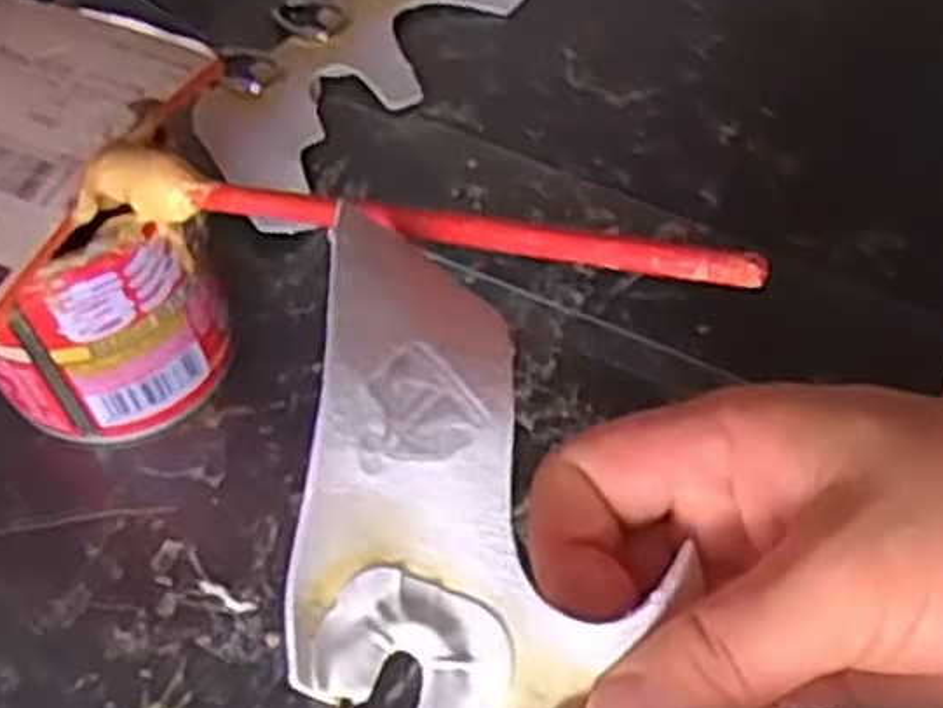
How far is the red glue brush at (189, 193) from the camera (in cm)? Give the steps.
Edge pixels: (84, 184), (762, 257)
Actual span parallel to the image plane: about 13.3 cm
Span in pixels = sqrt((762 - 84)^2 + (257 - 184)^2) = 682 px
Focal length: about 1250 px
Depth = focal length * actual span / span in pixels = 1250 * 13.3 / 682 = 24.4 cm
